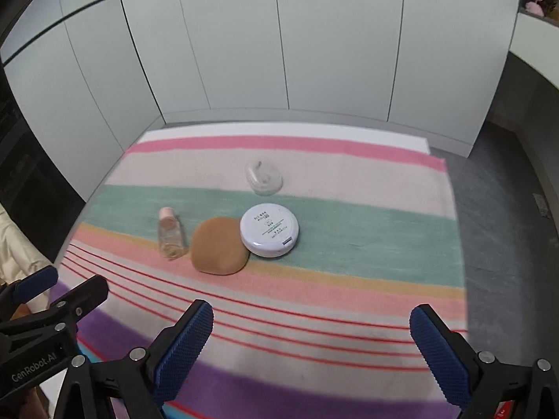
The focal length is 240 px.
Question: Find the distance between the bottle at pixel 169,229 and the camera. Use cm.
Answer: Approximately 24.8 centimeters

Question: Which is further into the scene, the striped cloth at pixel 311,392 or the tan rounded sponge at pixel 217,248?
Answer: The tan rounded sponge

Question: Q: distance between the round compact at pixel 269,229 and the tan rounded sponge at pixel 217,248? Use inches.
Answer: Approximately 2.2 inches

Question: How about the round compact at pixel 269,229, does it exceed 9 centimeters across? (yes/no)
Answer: No

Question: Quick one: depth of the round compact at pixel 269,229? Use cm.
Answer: Approximately 22.7 centimeters

